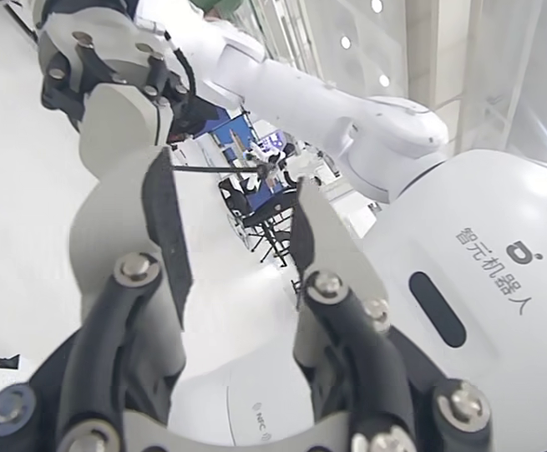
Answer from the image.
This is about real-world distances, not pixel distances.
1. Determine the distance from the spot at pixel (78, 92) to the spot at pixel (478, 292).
33.2 centimeters.
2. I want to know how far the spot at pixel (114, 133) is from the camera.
19.5 centimeters.
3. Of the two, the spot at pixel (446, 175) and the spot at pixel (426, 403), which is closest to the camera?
The spot at pixel (426, 403).
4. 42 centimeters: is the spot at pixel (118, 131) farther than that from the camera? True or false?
False.
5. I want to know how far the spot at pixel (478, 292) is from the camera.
34.3 centimeters.
